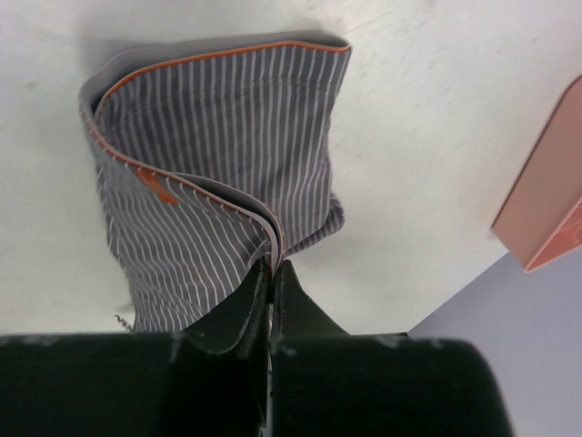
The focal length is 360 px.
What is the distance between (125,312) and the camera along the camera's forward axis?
351mm

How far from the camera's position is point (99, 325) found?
1.157 ft

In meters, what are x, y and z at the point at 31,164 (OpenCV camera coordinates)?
(-0.155, -0.035, 0.213)

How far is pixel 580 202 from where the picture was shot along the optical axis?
415 millimetres

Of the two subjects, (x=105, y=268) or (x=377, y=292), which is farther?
(x=377, y=292)

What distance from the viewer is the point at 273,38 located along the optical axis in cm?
21.8

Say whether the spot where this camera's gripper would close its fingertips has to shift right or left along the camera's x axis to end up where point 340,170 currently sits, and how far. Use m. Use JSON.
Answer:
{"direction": "right", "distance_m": 0.053}

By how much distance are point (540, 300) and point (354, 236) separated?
543 mm

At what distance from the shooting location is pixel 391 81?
280 mm

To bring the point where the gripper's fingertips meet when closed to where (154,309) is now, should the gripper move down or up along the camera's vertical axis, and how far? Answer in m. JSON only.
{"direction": "down", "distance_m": 0.059}

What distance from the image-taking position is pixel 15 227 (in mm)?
238

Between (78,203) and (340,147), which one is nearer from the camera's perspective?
(78,203)

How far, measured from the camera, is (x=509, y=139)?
415mm

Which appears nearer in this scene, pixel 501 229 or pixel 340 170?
pixel 340 170

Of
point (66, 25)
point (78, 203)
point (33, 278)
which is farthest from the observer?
point (33, 278)

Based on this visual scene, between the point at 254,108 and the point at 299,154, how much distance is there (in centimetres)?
5.2

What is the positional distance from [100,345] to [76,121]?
8.47 inches

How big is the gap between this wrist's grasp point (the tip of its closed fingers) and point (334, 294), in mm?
393

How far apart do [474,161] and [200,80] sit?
34.0cm

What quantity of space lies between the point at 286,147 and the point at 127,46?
121 mm

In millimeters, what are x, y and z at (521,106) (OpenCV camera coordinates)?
(248, -123, 378)

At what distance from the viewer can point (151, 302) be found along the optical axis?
0.31 meters

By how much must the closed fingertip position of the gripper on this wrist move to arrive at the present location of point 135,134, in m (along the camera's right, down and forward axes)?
(-0.087, -0.070, 0.063)

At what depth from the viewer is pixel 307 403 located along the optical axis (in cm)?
2.9

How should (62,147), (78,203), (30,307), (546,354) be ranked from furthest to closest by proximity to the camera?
(546,354), (30,307), (78,203), (62,147)

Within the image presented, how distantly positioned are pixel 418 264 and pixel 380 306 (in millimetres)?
118

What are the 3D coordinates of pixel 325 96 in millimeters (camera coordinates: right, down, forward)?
(25, -88, 250)
